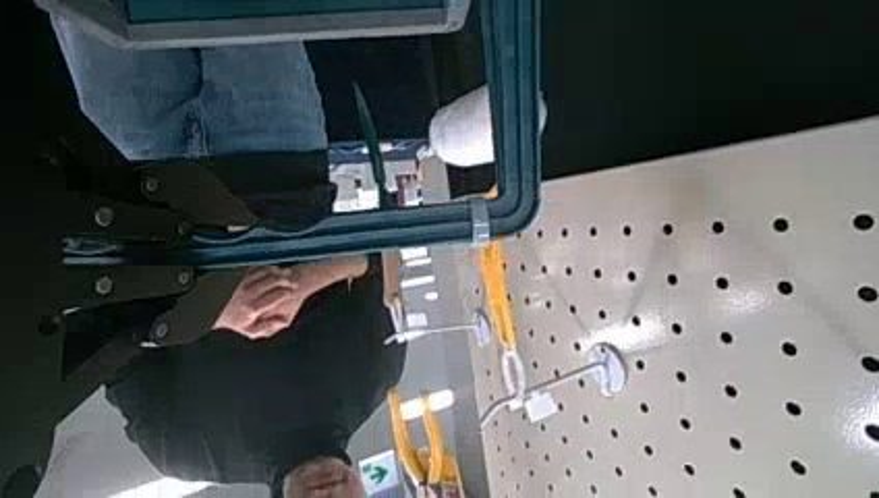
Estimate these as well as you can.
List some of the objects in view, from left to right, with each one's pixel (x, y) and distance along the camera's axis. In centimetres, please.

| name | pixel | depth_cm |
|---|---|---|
| yellow handled tool | [434, 467] | 43.6 |
| yellow handled tool | [492, 264] | 26.8 |
| white pegboard hook | [608, 368] | 30.6 |

